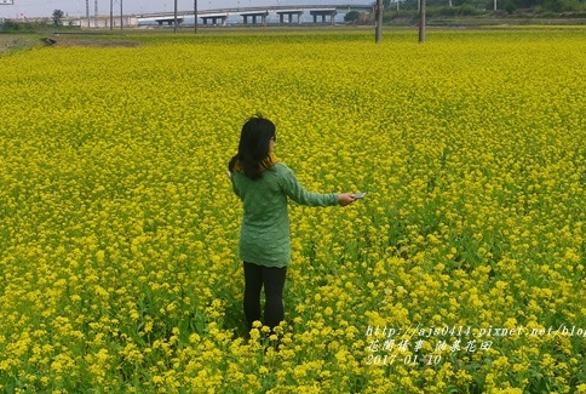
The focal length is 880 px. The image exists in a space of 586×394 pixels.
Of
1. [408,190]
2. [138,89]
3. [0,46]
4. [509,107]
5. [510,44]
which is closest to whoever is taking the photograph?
[408,190]

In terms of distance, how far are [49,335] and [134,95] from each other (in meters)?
12.9

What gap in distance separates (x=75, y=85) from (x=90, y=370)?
651 inches

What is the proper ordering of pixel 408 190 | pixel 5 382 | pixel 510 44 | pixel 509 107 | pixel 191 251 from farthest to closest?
pixel 510 44 → pixel 509 107 → pixel 408 190 → pixel 191 251 → pixel 5 382

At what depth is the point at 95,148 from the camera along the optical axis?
39.2 feet

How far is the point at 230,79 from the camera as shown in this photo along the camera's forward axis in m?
21.6

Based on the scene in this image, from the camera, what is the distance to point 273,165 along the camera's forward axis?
18.9 feet

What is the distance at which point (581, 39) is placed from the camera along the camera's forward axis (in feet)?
116

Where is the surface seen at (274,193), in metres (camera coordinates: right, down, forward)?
(-0.12, -0.02, 5.82)

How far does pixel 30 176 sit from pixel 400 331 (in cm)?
630

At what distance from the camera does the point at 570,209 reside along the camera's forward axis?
27.9 ft

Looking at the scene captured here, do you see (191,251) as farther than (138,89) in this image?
No

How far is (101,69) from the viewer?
2547cm

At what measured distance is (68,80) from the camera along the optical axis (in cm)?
2214

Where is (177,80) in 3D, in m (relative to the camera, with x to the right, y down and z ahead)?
(-2.87, -2.89, 21.65)

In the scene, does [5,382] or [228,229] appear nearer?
[5,382]

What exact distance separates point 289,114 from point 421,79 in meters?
5.72

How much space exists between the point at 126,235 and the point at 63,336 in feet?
8.00

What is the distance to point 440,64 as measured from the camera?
76.9ft

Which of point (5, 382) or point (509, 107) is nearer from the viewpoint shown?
point (5, 382)

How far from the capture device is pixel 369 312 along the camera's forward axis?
574 cm

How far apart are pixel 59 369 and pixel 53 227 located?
12.0 ft

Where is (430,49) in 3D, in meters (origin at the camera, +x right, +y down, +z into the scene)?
(4.81, -5.17, 30.60)
